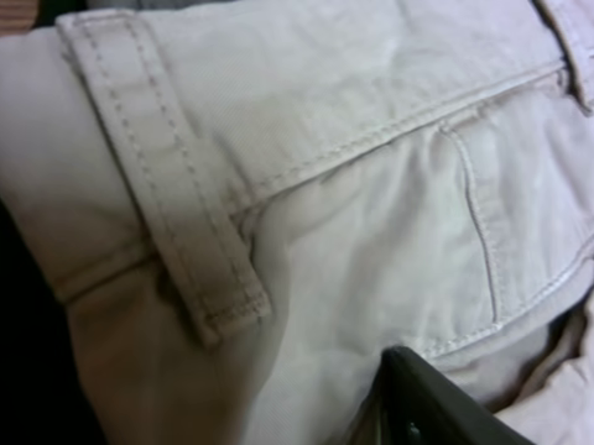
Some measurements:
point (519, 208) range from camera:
4.7 in.
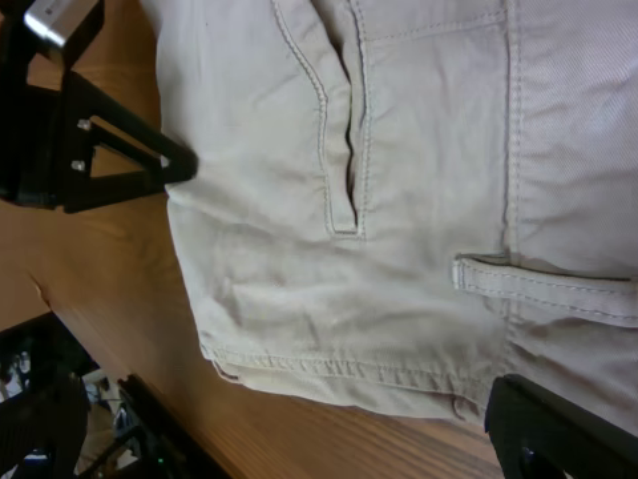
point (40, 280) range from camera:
31.7 in.
